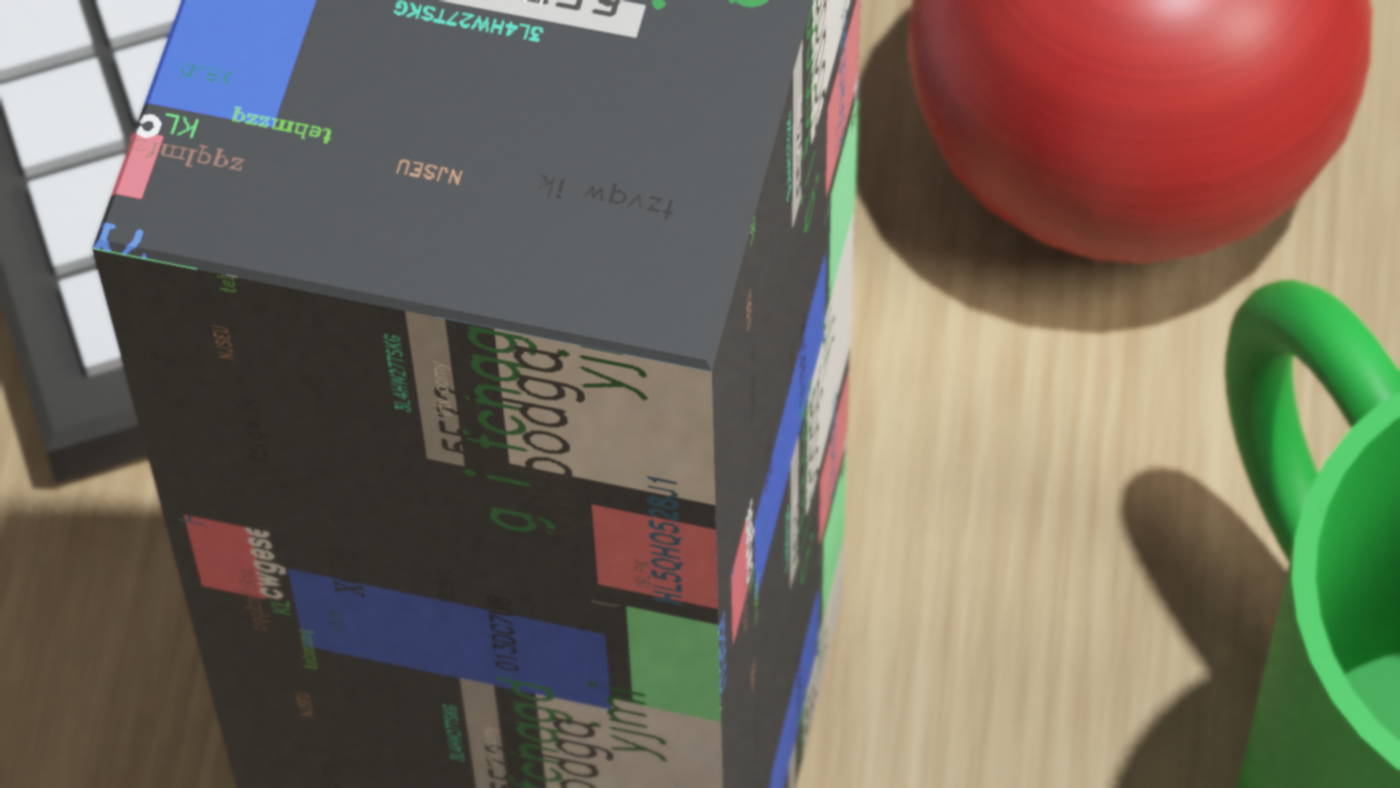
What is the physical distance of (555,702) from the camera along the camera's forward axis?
0.516 metres

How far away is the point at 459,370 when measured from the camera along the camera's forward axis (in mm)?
449

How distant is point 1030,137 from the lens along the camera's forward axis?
62.9 centimetres

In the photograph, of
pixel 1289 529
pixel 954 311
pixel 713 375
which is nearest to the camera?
pixel 713 375

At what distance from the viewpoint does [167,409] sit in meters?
0.473

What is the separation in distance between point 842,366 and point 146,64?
0.508ft

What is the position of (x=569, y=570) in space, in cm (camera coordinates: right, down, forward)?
(-1.5, 2.0, 48.4)

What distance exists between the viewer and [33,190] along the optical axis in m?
0.662

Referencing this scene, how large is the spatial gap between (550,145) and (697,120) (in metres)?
0.016

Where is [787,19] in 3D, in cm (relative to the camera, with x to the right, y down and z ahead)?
(0.9, -4.0, 45.7)

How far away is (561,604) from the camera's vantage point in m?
0.492

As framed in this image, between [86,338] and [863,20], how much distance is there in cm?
13.9

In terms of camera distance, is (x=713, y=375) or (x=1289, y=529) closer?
(x=713, y=375)

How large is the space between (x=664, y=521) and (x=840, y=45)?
0.063 meters

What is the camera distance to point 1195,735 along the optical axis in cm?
63.1

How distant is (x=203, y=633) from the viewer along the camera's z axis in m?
0.523

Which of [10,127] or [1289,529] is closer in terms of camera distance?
[1289,529]

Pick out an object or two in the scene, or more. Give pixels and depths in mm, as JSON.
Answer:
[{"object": "mug", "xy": [1329, 541], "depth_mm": 574}]
